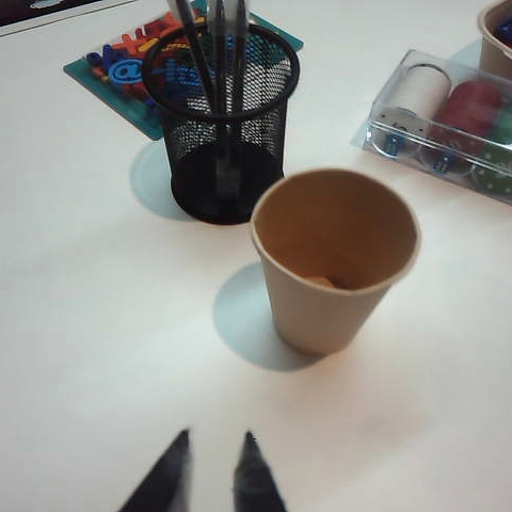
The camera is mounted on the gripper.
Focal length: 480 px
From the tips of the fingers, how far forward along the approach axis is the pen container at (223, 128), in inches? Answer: Roughly 7.9 in.
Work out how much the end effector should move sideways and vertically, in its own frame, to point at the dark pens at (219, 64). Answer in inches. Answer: Left: 0.8 in, then up: 1.5 in.
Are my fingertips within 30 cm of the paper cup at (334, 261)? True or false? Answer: True.
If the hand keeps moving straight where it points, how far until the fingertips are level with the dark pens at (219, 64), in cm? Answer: Roughly 25.6 cm.
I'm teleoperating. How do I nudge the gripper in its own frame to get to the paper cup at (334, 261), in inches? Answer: Right: 2.0 in, then down: 2.6 in, then forward: 7.5 in.
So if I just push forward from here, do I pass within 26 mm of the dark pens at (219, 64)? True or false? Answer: False.
